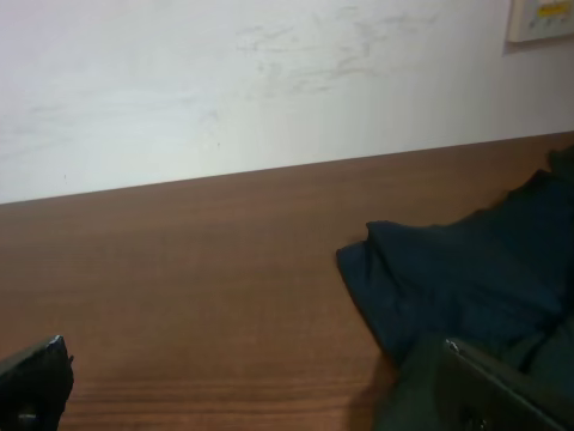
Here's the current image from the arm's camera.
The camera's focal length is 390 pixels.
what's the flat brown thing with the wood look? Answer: a wooden surface, like a tabletop
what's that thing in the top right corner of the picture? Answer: it looks like a pale switch or socket panel on the wall, with a bit of yellow on it.
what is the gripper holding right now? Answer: nothing, it's empty
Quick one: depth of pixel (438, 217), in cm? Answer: 45.6
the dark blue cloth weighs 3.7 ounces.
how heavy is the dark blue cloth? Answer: 3.7 ounces
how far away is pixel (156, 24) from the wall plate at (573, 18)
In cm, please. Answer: 56.2
